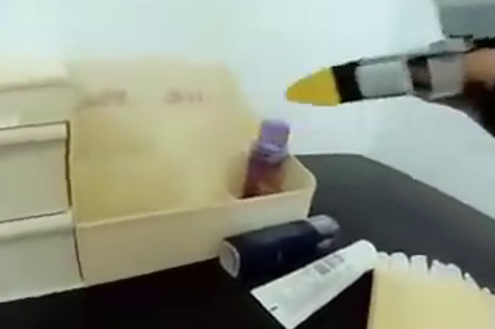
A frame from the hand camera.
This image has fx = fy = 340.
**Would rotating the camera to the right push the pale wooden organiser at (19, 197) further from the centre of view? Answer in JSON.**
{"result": "yes"}

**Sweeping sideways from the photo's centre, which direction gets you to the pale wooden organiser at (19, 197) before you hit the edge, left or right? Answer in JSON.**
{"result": "left"}

